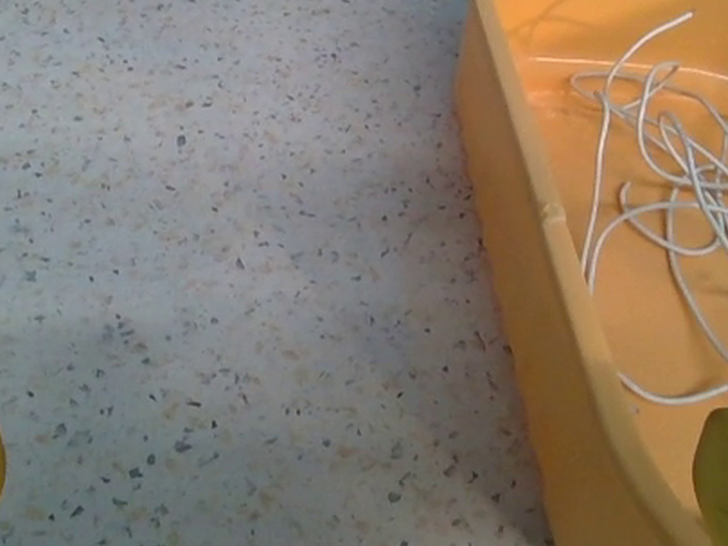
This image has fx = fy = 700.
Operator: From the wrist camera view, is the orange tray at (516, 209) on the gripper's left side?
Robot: No
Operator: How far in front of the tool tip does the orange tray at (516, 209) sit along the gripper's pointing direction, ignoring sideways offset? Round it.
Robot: 8 centimeters
